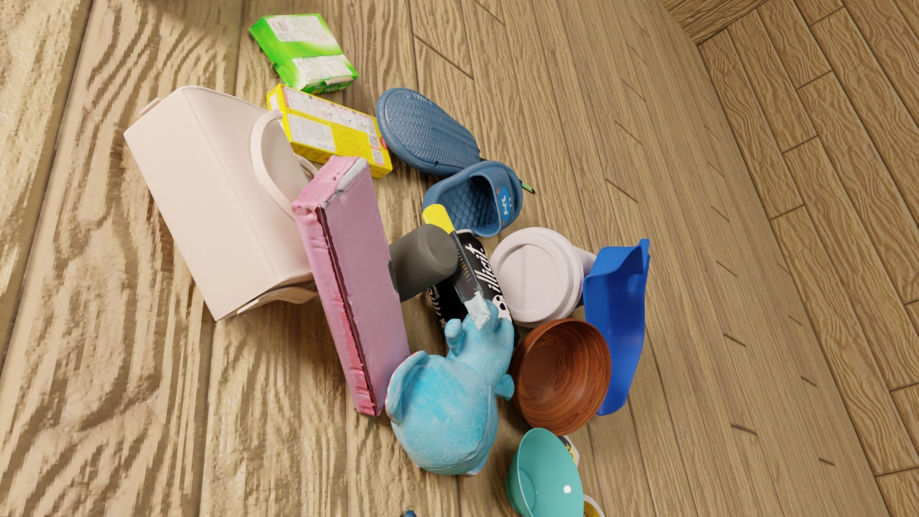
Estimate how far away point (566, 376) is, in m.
0.796
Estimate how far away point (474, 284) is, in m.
0.729
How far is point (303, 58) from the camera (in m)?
0.759
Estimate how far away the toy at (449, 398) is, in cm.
66.7
